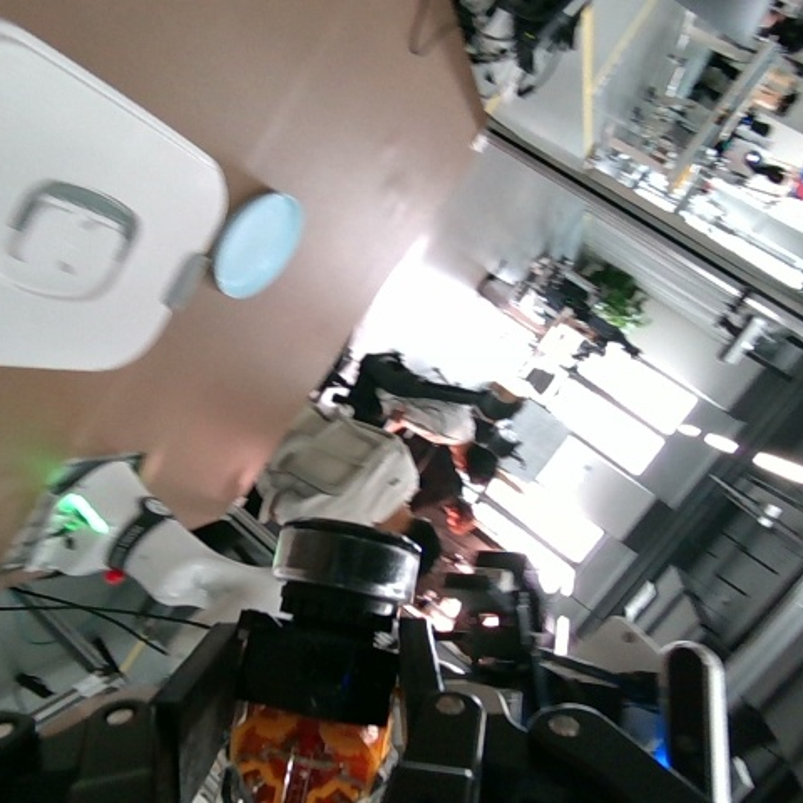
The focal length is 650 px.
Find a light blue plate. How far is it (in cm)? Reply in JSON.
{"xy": [261, 235], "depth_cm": 100.2}
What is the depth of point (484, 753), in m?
0.109
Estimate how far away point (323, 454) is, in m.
2.288
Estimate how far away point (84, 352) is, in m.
0.608
